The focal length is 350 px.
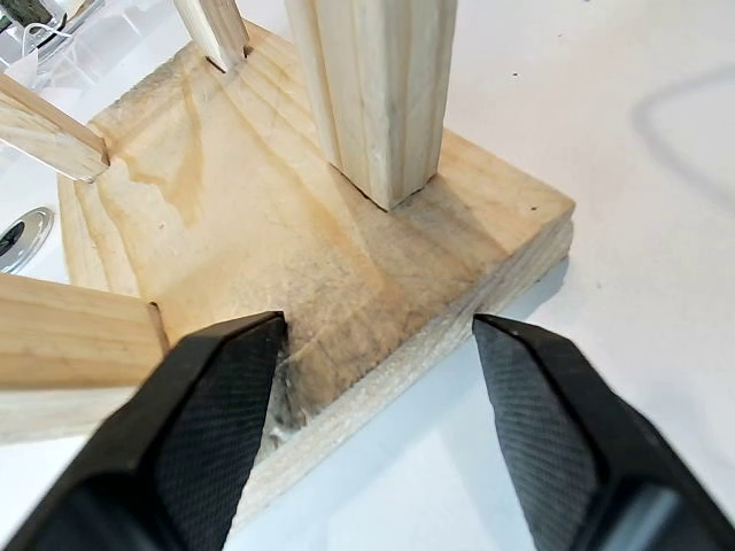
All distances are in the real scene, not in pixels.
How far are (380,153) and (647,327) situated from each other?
0.316 feet

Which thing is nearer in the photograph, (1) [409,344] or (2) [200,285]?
(1) [409,344]

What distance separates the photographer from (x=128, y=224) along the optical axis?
0.16 m

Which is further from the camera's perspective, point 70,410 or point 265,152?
point 265,152

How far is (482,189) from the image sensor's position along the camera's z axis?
106 mm

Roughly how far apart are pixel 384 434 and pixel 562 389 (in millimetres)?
70

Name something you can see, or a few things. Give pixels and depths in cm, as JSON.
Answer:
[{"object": "seat board", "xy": [230, 218], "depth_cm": 13.5}]

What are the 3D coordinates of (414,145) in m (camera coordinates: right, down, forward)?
(0.011, -0.043, 0.096)

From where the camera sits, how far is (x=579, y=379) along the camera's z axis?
6.2 centimetres

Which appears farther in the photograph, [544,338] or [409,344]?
[409,344]

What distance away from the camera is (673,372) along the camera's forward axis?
100mm

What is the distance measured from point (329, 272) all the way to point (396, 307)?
2.5 centimetres

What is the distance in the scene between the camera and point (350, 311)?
3.87 inches

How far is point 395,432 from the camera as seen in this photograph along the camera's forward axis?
4.56 inches

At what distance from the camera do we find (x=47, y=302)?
9.7 cm

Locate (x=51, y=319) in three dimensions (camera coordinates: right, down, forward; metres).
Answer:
(-0.089, 0.005, 0.096)

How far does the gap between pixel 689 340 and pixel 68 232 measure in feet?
0.84

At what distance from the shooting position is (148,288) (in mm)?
132
